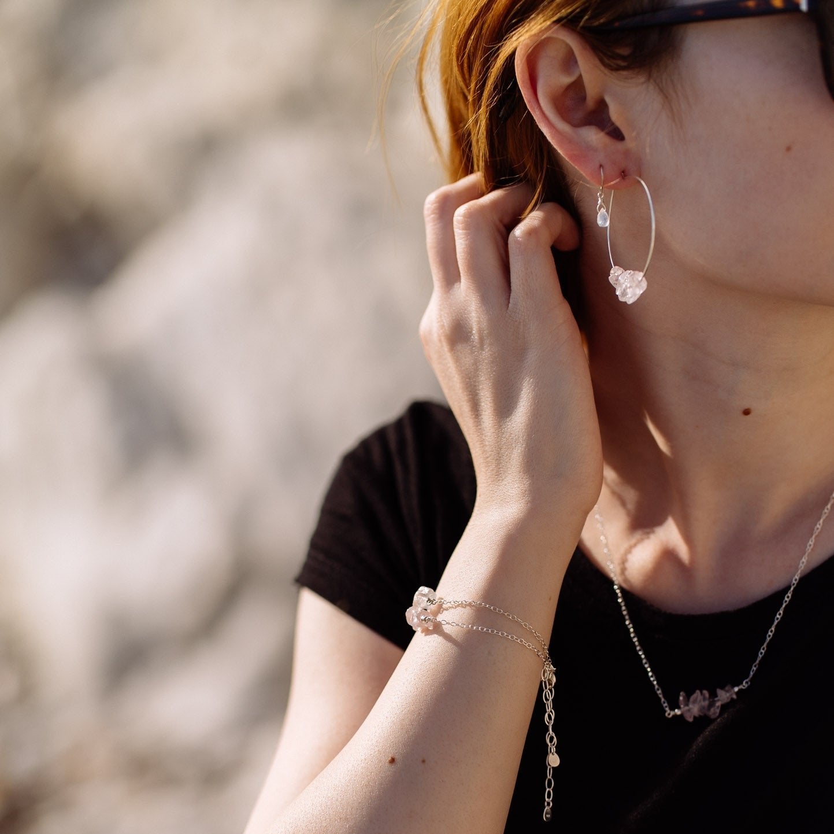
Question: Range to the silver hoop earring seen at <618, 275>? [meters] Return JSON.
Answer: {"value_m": 0.558}

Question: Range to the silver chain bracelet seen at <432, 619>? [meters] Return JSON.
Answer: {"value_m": 0.546}

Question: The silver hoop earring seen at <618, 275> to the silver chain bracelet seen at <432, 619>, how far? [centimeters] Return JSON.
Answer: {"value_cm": 16.1}

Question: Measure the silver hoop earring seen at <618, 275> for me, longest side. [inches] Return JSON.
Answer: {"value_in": 2.2}

